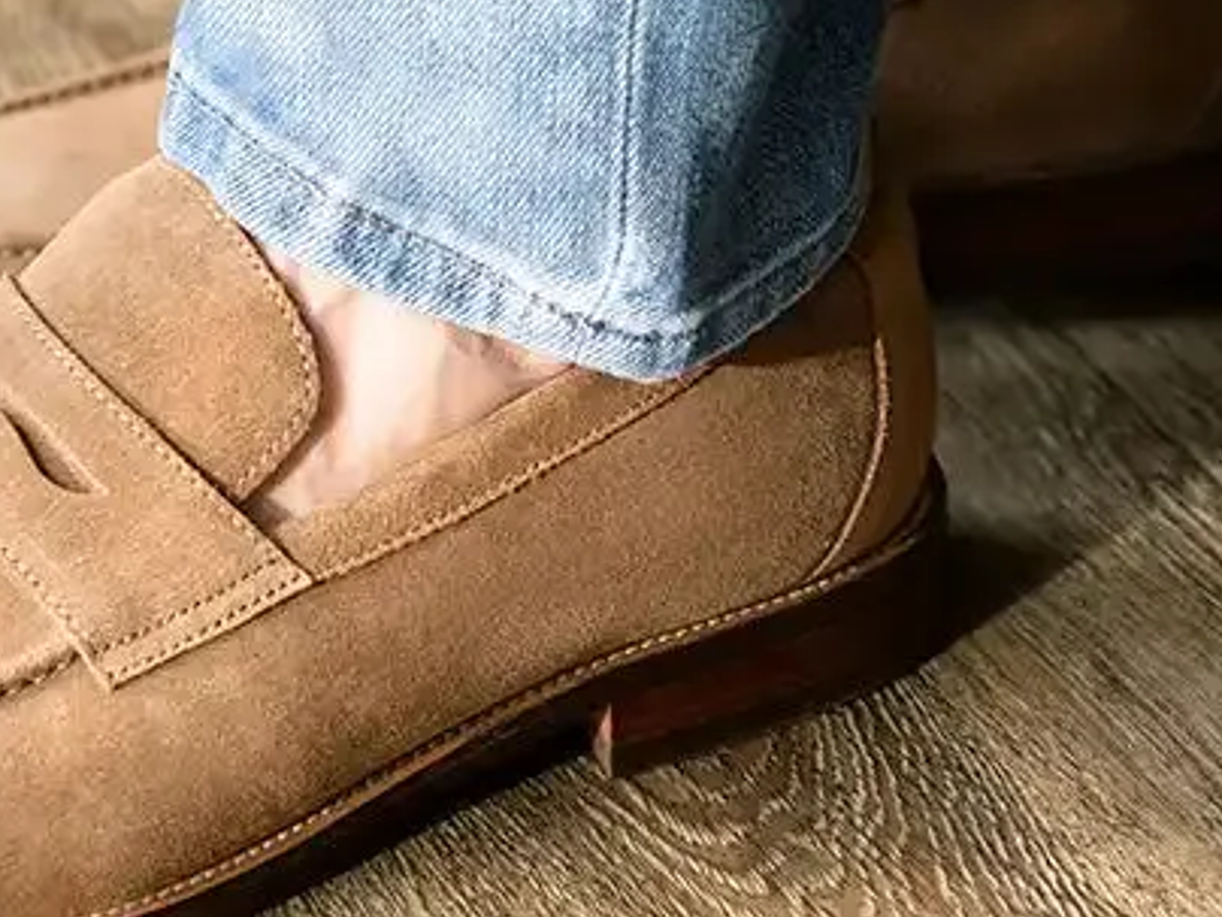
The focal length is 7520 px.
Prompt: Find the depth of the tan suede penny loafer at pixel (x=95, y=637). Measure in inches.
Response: That's 47.1 in.

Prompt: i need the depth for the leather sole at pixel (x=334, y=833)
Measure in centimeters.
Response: Somewhere near 121.6 cm.

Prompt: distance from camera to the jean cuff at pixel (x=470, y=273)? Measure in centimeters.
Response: 119.6 cm or so.

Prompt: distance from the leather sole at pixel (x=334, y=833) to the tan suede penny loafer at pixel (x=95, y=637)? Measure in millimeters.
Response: It comes to 55 mm.

